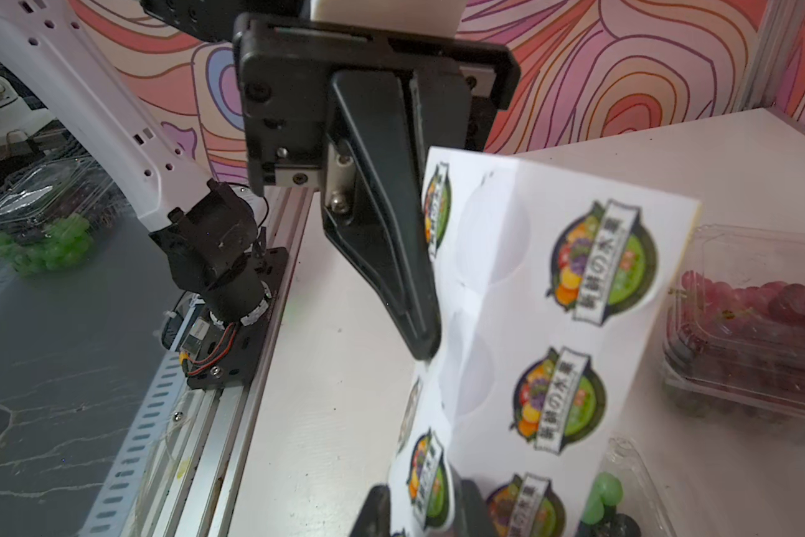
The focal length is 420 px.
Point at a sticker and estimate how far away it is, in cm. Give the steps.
Position in the image: (605, 252)
Endpoints: (568, 226), (641, 298)
Span in pixels = √((641 - 568)² + (298 - 226)²) = 103 px
Actual span ≈ 2.0 cm
Distance from the camera = focal length · actual span / span in pixels = 420 · 2.0 / 103 = 8.2 cm
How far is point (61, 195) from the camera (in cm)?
63.5
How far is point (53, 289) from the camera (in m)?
0.60
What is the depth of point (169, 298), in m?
0.55
